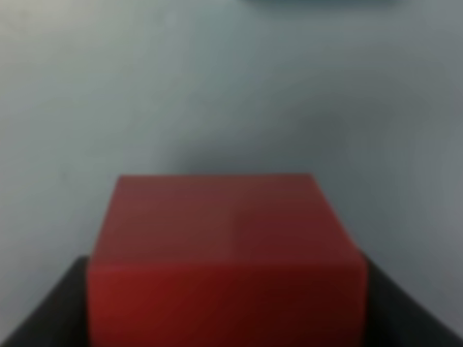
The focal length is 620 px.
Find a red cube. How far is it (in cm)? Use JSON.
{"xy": [217, 273], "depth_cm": 10.1}
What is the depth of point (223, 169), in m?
0.185
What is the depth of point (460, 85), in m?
0.187
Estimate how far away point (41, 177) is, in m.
0.182
